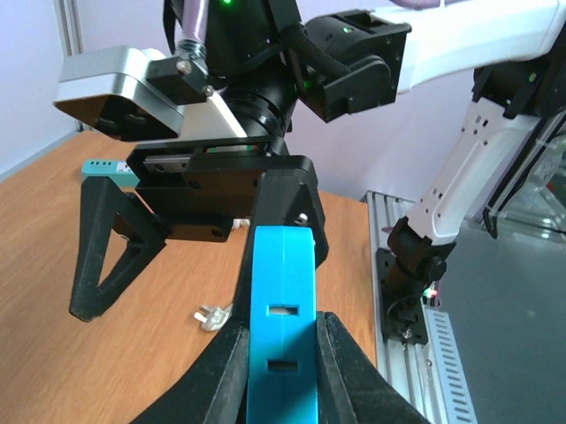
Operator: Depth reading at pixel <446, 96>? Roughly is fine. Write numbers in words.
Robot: Sixty-nine centimetres
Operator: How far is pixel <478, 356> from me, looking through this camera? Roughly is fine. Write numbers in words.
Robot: Fifty-three centimetres
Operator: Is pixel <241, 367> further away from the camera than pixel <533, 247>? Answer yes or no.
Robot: No
